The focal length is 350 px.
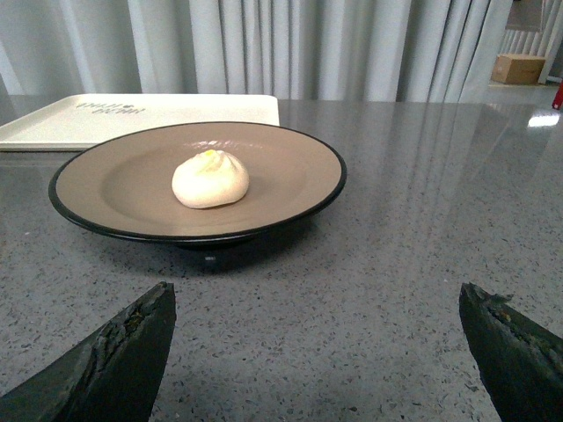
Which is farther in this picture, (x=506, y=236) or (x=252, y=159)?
(x=252, y=159)

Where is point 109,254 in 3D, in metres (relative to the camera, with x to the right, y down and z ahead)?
(-0.127, 0.029, 0.257)

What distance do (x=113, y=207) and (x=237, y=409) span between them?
0.557 feet

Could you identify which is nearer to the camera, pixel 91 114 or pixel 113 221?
pixel 113 221

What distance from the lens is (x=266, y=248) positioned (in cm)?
26.6

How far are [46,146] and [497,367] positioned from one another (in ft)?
1.68

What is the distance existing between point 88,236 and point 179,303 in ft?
0.39

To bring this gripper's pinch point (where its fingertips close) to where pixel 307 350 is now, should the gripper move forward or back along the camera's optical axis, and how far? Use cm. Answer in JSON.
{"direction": "forward", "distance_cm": 8.7}

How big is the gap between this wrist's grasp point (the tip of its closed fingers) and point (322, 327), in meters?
0.11

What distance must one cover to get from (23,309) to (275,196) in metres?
0.19

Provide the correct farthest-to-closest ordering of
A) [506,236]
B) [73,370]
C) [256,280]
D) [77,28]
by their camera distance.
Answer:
[77,28]
[506,236]
[256,280]
[73,370]

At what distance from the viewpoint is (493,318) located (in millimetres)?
84

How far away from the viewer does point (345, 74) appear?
688mm

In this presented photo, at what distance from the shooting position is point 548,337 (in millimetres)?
75

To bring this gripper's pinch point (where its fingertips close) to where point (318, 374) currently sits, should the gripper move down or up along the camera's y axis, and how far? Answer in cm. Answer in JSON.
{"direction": "down", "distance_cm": 5.7}

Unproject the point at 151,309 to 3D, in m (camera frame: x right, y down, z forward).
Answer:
(-0.032, 0.023, 0.085)

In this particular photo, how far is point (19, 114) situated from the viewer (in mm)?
589

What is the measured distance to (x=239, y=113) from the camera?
0.59m

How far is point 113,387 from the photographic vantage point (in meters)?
0.07

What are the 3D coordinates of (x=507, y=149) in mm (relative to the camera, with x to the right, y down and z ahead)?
(306, -90, 472)

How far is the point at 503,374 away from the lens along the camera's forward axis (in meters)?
0.08

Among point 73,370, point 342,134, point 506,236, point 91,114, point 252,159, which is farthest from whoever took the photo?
point 91,114

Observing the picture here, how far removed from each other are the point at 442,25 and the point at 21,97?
0.82m

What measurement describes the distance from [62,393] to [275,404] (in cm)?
12.1

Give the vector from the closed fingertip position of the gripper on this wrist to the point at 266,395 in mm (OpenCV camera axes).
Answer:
(-15, 63, 65)

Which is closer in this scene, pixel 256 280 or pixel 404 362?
pixel 404 362

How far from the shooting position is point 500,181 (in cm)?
38.2
